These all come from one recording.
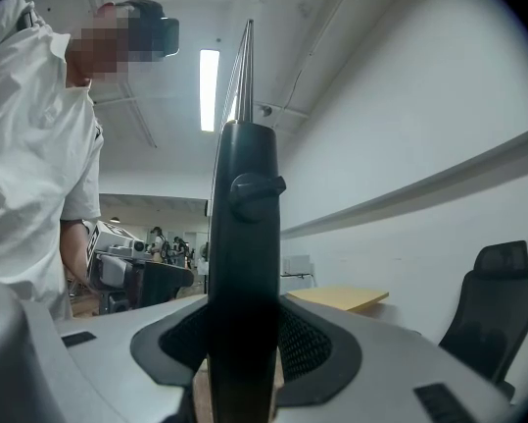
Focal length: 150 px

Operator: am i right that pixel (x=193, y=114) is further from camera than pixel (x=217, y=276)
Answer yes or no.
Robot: yes
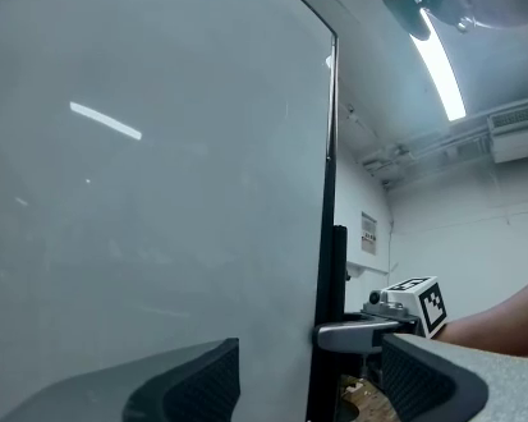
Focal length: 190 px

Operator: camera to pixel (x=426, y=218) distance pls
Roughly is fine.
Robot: about 2.4 meters
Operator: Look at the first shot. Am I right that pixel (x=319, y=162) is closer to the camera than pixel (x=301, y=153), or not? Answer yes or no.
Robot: yes
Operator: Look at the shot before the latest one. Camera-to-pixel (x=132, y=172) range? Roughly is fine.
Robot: about 2.7 meters
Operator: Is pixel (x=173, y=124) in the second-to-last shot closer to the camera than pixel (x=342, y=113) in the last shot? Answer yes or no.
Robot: no
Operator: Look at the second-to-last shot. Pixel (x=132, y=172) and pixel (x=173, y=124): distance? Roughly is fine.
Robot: about 1.6 meters
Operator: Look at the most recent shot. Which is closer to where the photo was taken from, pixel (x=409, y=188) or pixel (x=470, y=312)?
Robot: pixel (x=470, y=312)
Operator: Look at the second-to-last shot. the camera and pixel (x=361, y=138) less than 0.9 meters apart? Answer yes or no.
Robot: no
